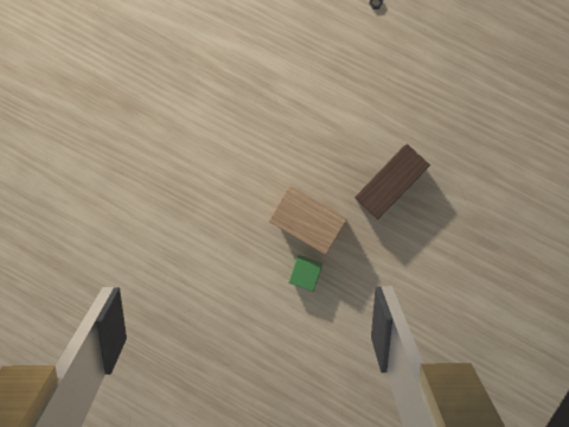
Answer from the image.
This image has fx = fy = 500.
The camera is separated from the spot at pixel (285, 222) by 38 cm.
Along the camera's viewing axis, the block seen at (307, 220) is 38 cm out.
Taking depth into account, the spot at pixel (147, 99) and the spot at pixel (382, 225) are 23 cm apart.
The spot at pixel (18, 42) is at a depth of 44 cm.
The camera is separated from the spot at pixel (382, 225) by 41 cm.
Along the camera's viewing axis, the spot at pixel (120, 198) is 44 cm out.
